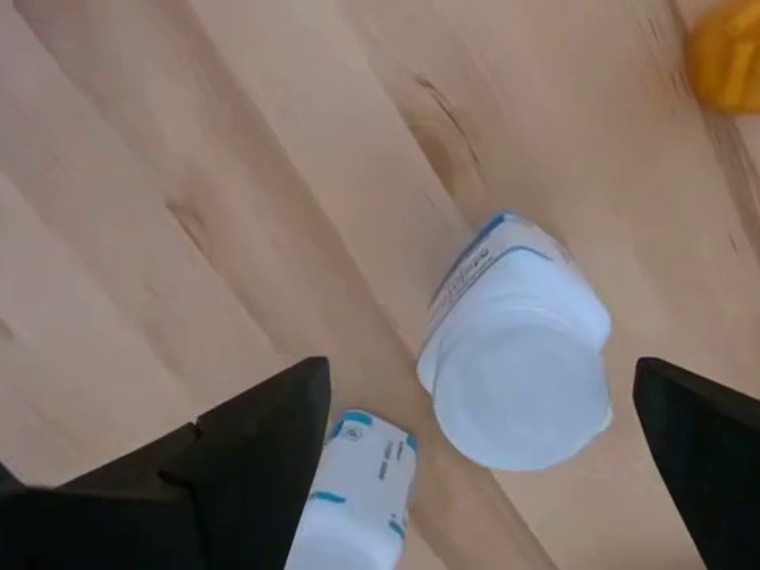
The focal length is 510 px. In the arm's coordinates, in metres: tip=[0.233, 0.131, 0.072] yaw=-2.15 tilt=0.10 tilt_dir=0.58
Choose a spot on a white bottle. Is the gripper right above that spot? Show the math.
White bottle: at (521, 372)
Going straight down, the gripper lands at: (490, 360)
Gap right in the picture ≈ 0.007 m
Gap up in the picture ≈ -0.003 m
Picture right, in the arm's axes = (cos(yaw), sin(yaw)) = (cos(-2.15), sin(-2.15)) = (-0.547, -0.837)
Picture up, in the arm's axes = (-sin(yaw), cos(yaw)) = (0.837, -0.547)
Move = gap right * picture right + gap up * picture up = 0.007 * (-0.547, -0.837) + (-0.003) * (0.837, -0.547) = (-0.006, -0.004) m
New position = tip + move = (0.233, 0.131) + (-0.006, -0.004) = (0.227, 0.127) m
Distance to move = sqrt((-0.006)^2 + (-0.004)^2) = 0.007 m
Lined up (within 0.02 m)? 0.007 < 0.02, so yes
